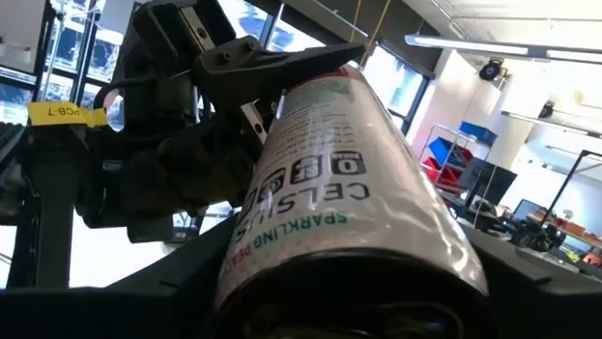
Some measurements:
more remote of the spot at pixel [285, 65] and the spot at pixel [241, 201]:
the spot at pixel [241, 201]
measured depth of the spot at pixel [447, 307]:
6 centimetres
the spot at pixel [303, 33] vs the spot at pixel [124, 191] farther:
the spot at pixel [303, 33]
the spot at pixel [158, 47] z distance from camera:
16 centimetres
